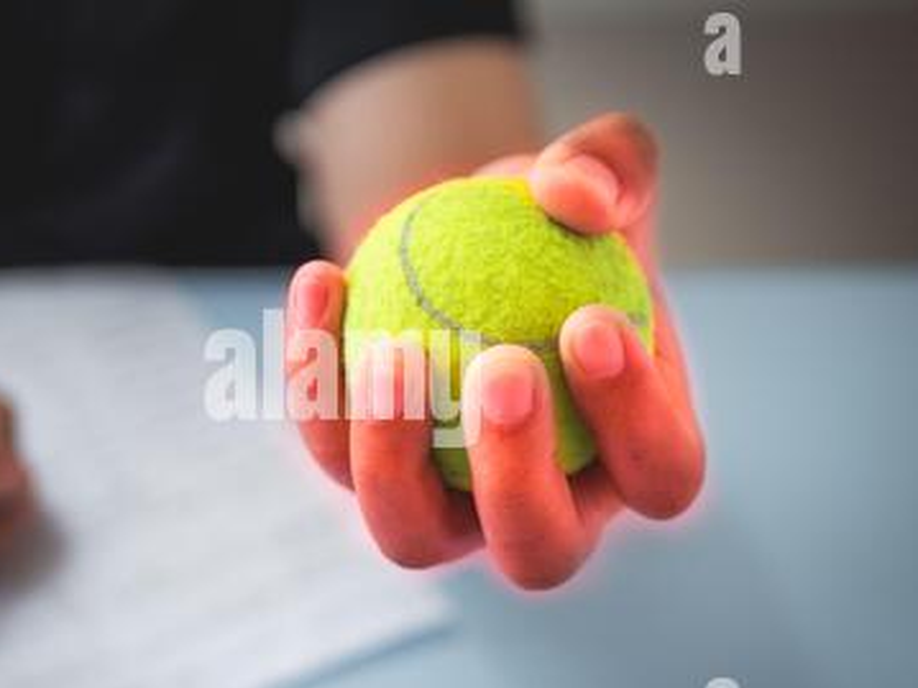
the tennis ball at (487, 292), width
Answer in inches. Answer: 2.6 inches
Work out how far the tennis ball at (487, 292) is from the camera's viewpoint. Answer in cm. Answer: 38.1 centimetres
